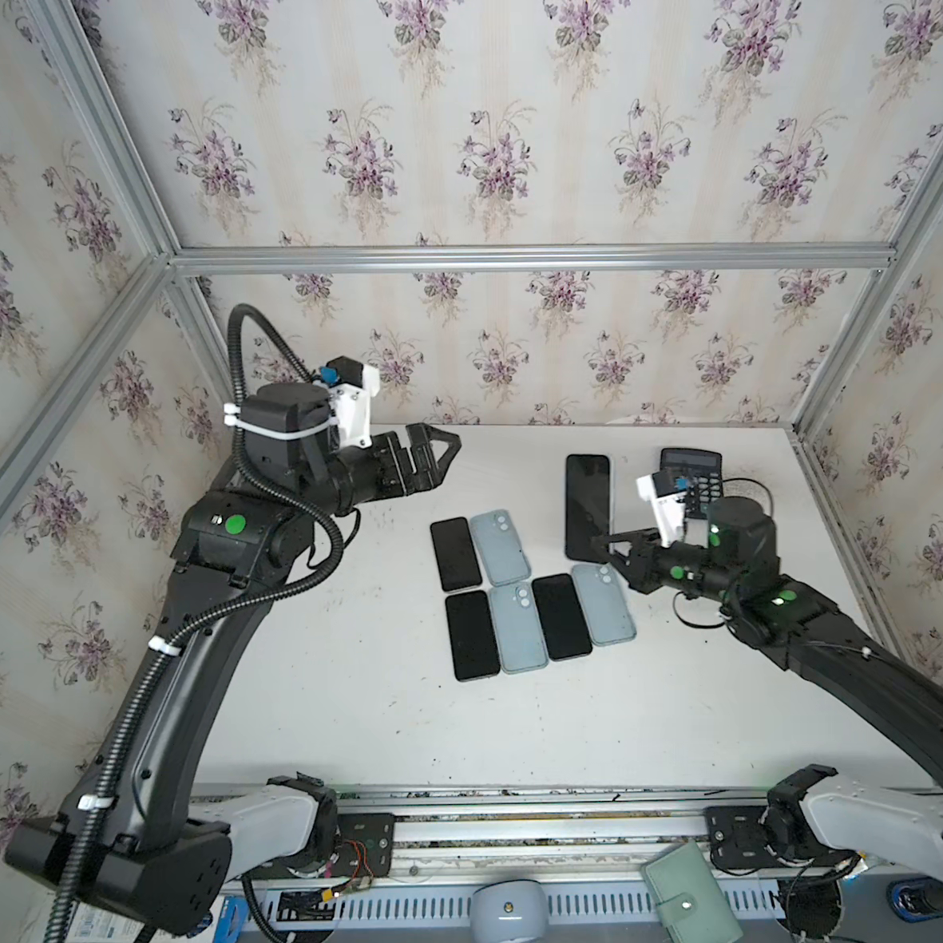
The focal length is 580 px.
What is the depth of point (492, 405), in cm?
124.3
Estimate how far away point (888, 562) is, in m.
1.043
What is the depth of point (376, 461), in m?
0.574
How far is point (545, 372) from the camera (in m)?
1.203
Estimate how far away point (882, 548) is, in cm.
105.9
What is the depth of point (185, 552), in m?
0.431
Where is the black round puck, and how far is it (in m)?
(813, 906), 0.708 m
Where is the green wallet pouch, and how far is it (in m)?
(687, 894), 0.700 m
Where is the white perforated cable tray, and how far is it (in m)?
(577, 900), 0.709 m
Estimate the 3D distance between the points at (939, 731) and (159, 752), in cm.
56.9
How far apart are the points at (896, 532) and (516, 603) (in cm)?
69.1
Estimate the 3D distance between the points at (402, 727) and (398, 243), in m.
0.792
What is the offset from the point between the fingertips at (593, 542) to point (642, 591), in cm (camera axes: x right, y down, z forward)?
4.5, 4.8, -9.1
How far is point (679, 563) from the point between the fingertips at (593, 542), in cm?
12.9
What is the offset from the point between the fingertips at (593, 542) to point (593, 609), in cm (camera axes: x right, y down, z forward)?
2.4, 12.7, 17.5
